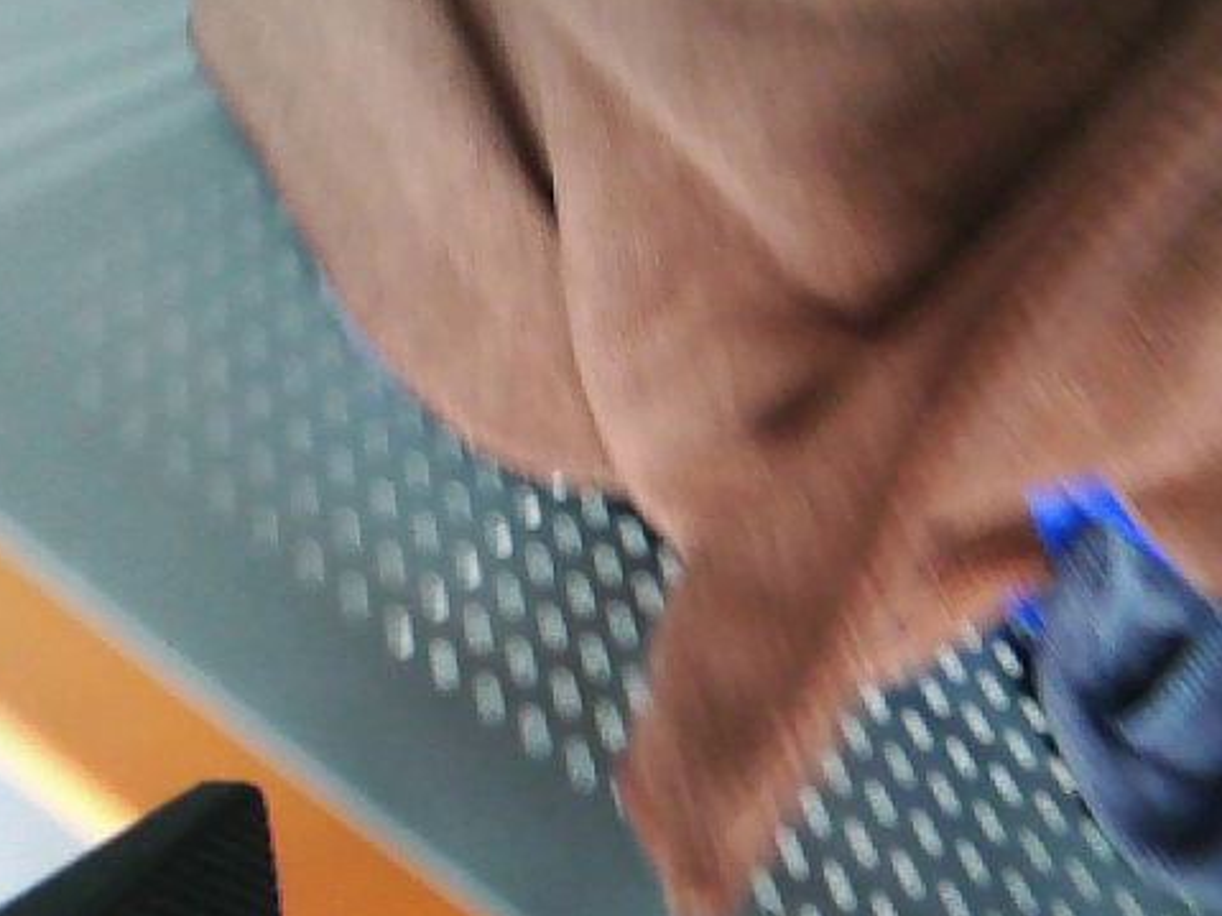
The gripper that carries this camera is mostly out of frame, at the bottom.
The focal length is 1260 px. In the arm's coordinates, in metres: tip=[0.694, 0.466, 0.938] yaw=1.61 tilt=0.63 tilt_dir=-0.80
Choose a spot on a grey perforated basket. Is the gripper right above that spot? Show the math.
Grey perforated basket: pixel (345, 496)
Going straight down, the gripper lands at: (1049, 420)
Gap right in the picture ≈ -0.129 m
Gap up in the picture ≈ -0.063 m
Picture right, in the arm's axes = (cos(yaw), sin(yaw)) = (cos(1.61), sin(1.61)) = (-0.039, 0.999)
Picture up, in the arm's axes = (-sin(yaw), cos(yaw)) = (-0.999, -0.039)
Move = gap right × picture right + gap up × picture up = -0.129 × (-0.039, 0.999) + (-0.063) × (-0.999, -0.039) = (0.068, -0.126) m
Goal = tip + move = (0.694, 0.466) + (0.068, -0.126) = (0.762, 0.340) m
Distance to move = √(0.068² + (-0.126)²) = 0.143 m
Lined up (within 0.02 m)? 0.143 ≥ 0.02, so no
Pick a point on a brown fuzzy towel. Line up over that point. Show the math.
Brown fuzzy towel: pixel (929, 269)
Going straight down, the gripper lands at: (1049, 420)
Gap right in the picture ≈ -0.020 m
Gap up in the picture ≈ 0.016 m
Picture right, in the arm's axes = (cos(yaw), sin(yaw)) = (cos(1.61), sin(1.61)) = (-0.039, 0.999)
Picture up, in the arm's axes = (-sin(yaw), cos(yaw)) = (-0.999, -0.039)
Move = gap right × picture right + gap up × picture up = -0.020 × (-0.039, 0.999) + 0.016 × (-0.999, -0.039) = (-0.015, -0.021) m
Goal = tip + move = (0.694, 0.466) + (-0.015, -0.021) = (0.679, 0.445) m
Distance to move = √((-0.015)² + (-0.021)²) = 0.026 m
Lined up before moving (within 0.02 m)? 0.026 ≥ 0.02, so no
